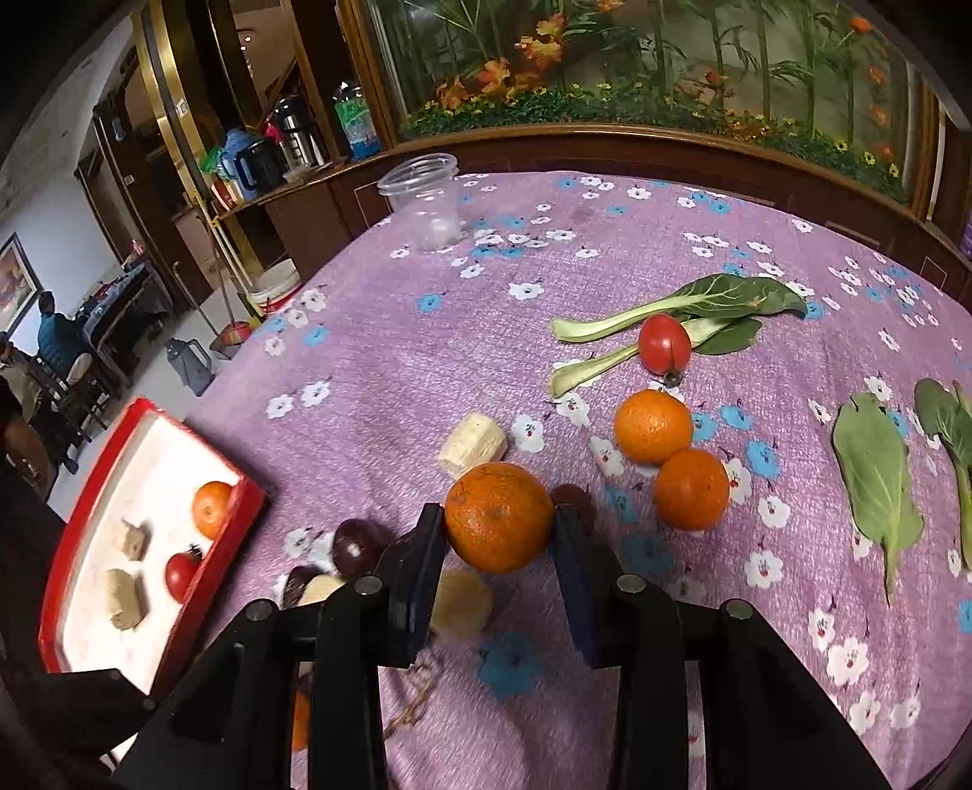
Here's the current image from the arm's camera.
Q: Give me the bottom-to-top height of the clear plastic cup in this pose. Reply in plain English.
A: Its top is 80 millimetres up.
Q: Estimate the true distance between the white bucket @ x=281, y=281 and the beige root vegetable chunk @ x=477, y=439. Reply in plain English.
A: Straight line: 1772 millimetres.
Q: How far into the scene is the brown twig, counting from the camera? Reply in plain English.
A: I'd say 122 millimetres.
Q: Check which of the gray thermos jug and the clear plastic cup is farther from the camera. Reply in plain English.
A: the gray thermos jug
